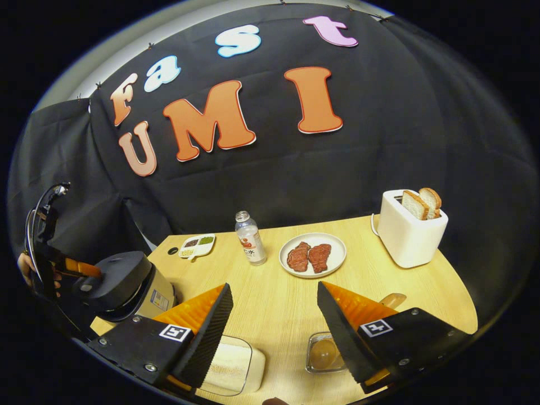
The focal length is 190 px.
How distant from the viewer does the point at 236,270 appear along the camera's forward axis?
53.1 centimetres

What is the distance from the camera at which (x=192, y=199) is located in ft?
2.632

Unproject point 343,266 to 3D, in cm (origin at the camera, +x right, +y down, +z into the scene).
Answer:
(20.6, 20.2, 44.4)

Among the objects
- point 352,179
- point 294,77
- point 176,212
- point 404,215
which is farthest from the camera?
point 176,212

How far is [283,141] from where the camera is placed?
61.9cm

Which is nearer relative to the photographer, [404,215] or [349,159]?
[404,215]

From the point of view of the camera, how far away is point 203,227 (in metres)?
0.881

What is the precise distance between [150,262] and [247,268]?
0.970 feet

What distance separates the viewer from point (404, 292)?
28.2cm

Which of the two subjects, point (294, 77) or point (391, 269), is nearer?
point (391, 269)

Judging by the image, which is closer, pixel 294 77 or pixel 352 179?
pixel 294 77

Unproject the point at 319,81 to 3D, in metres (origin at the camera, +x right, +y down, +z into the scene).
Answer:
(0.172, -0.486, 0.484)

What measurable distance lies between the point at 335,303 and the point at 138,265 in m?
0.394

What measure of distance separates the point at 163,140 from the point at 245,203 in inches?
19.79

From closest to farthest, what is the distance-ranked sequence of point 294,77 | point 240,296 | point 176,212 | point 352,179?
1. point 240,296
2. point 294,77
3. point 352,179
4. point 176,212

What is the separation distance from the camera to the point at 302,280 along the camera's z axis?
1.419 ft

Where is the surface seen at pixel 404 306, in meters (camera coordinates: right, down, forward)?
(0.294, 0.257, 0.245)

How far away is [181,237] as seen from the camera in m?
0.841

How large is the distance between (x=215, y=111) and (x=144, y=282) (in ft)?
2.199

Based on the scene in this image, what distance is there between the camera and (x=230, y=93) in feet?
1.791

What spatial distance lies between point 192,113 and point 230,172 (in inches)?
13.05

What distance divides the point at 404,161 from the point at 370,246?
1.366 ft

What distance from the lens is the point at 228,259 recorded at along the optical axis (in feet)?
1.948
